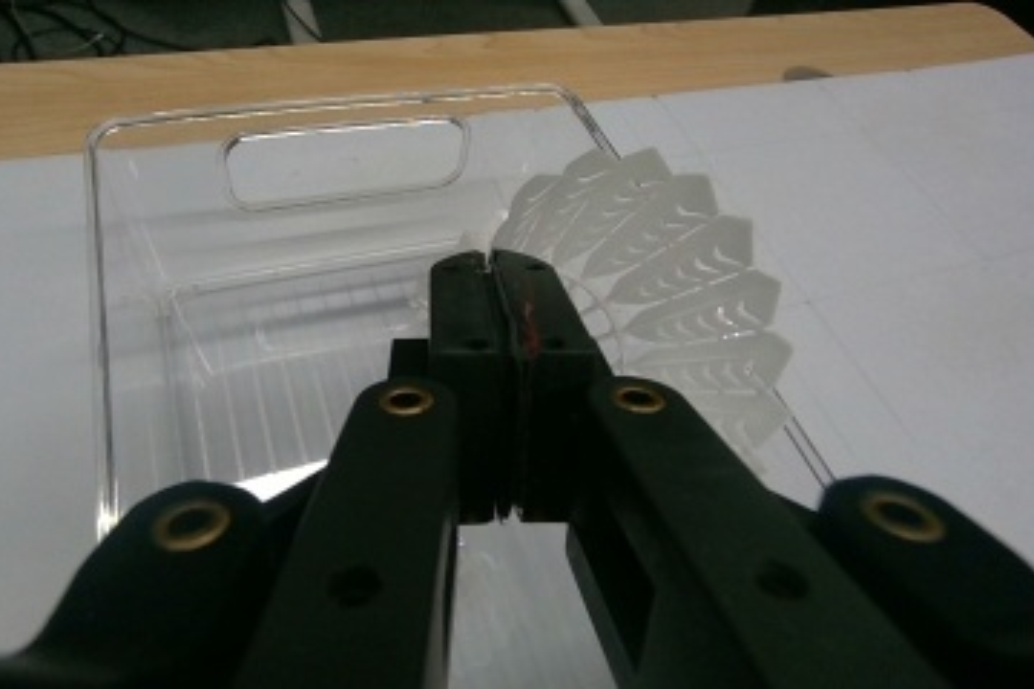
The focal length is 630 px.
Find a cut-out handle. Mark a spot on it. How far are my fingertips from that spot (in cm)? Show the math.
Where the fingertips would meet: pixel (482, 317), depth ~ 10.8 cm
Cut-out handle: pixel (343, 162), depth ~ 29.3 cm
Ahead = object depth - fingertip depth = 29.3 - 10.8 = 18.5 cm
Right of the fingertips ~ -5.7 cm
Down from the fingertips ~ -8.1 cm
Total distance = sqrt(ahead**2 + right**2 + down**2) = sqrt(18.5**2 + (-5.7)**2 + (-8.1)**2) = 21.0 cm
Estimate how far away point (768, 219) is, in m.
0.314
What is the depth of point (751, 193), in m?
0.323
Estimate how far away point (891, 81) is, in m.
0.401
